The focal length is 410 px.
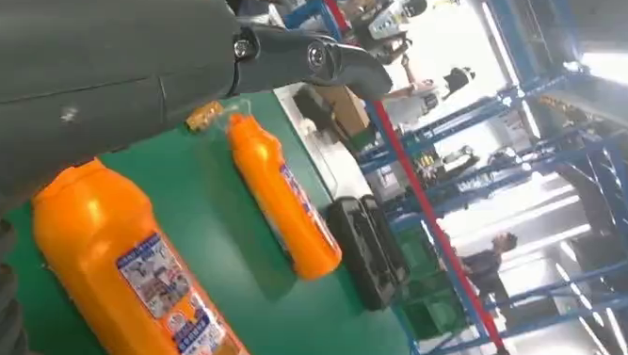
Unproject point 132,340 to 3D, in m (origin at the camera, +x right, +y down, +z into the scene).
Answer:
(-0.119, 0.106, 0.255)

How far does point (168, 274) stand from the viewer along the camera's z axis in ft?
0.937

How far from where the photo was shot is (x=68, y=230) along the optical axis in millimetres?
249

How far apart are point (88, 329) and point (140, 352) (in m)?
0.052

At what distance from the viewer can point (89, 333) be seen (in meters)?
0.275

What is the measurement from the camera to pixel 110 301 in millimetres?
253

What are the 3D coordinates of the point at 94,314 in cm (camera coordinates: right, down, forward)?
(-14.3, 9.0, 25.4)

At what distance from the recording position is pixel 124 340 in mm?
254

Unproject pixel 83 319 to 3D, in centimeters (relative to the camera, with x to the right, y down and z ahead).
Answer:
(-16.4, 10.1, 27.6)

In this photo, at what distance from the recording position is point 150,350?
257 mm

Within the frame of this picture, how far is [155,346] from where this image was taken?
0.259m

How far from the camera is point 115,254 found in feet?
0.847

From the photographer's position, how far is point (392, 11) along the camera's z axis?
3.296 m
